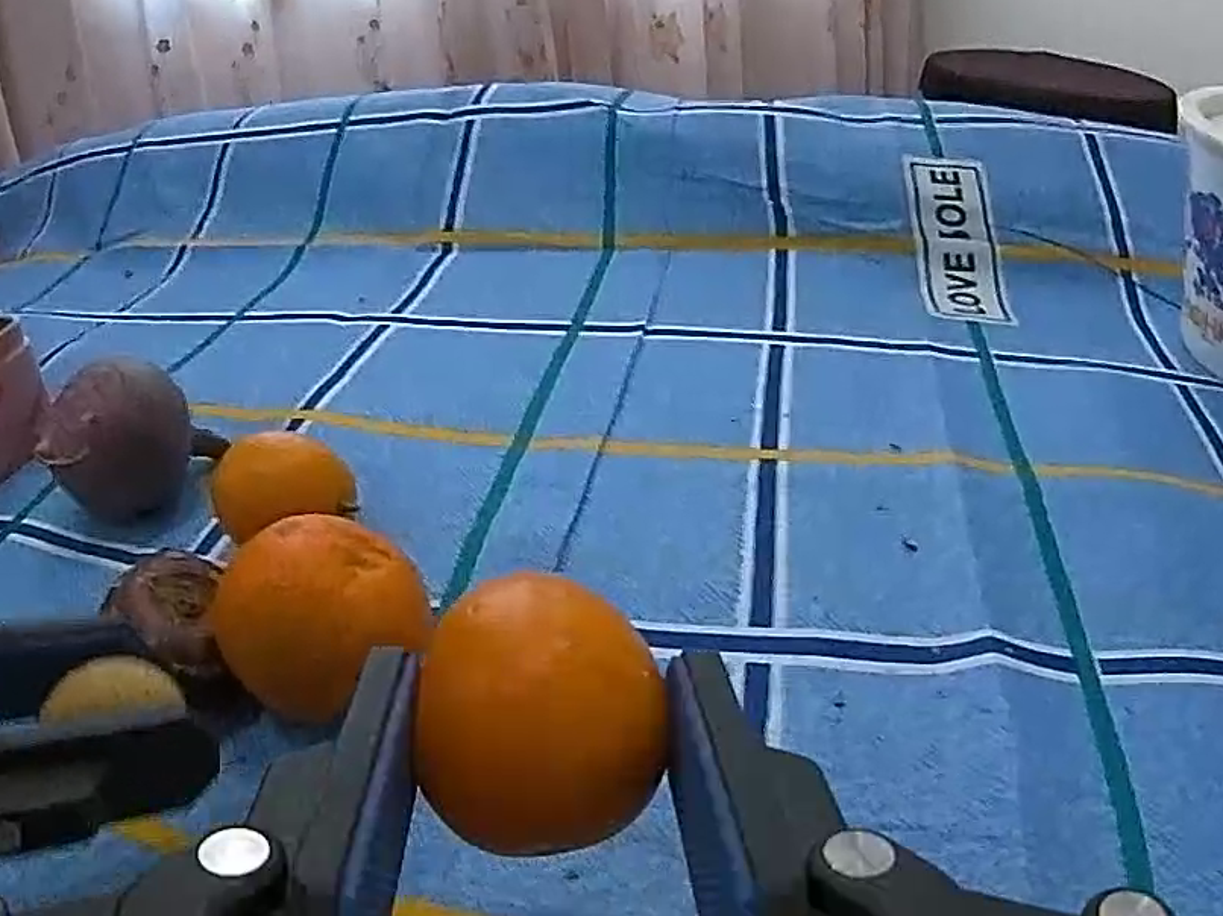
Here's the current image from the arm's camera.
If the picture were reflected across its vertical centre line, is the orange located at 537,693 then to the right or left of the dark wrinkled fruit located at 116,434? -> left
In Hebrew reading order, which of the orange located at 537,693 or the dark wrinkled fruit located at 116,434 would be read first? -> the orange
